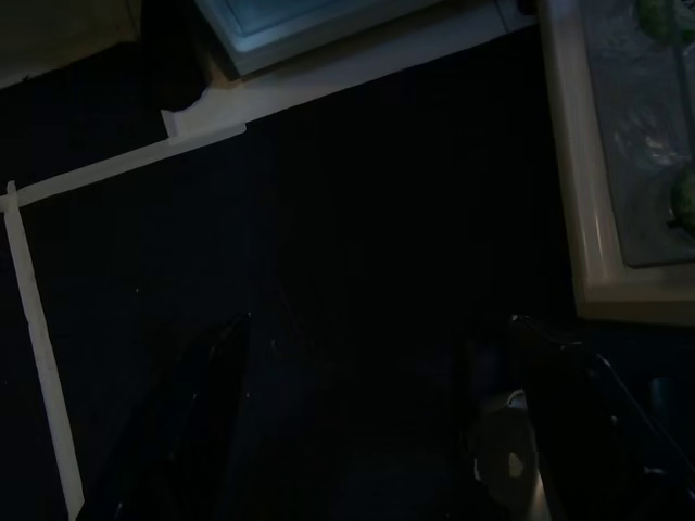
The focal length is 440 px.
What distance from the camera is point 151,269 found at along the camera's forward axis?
619 mm

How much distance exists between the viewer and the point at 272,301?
60.8 cm

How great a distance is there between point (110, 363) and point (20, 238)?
0.225 m

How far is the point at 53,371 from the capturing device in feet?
2.021

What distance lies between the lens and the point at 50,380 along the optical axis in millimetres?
616

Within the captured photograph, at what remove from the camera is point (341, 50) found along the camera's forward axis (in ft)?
2.081

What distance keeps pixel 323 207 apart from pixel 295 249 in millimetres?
68

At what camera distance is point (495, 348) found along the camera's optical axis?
58.8 cm

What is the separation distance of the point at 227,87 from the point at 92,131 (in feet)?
0.677

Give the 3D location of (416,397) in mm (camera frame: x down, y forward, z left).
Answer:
(183, 589, -86)

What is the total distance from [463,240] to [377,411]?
0.846 ft

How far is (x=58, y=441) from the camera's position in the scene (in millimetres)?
610

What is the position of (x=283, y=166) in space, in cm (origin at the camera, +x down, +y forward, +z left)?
(-13.1, 62.3, 9.5)

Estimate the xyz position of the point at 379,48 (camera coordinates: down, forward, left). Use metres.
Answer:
(-0.305, 0.635, -0.040)

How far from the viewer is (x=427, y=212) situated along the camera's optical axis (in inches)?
24.00

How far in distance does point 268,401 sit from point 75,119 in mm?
491

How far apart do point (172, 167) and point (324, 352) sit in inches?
13.31

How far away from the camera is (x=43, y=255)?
62.8 centimetres
